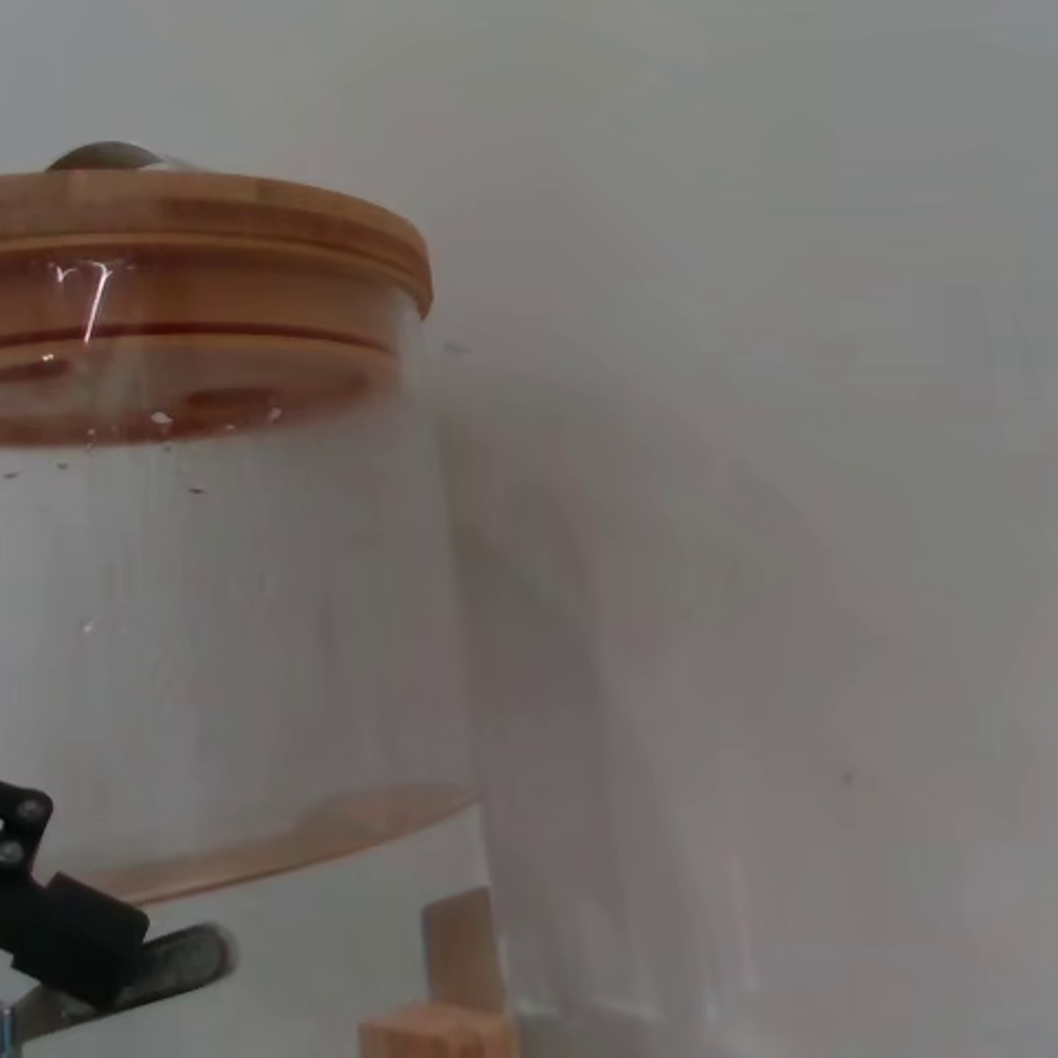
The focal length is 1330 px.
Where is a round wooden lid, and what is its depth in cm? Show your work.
Position in the image: (199, 263)
Opposite edges: (211, 173), (211, 435)
Span in the image = 435 - 173 = 262 px
Physical span ≈ 5.4 cm
Distance = focal length · physical span / span in the image = 1330 · 5.4 / 262 = 27.4 cm
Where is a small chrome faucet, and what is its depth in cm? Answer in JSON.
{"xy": [157, 968], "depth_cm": 27.5}
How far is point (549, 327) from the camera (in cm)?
40.9
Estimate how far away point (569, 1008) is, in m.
0.413
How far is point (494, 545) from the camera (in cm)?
41.7
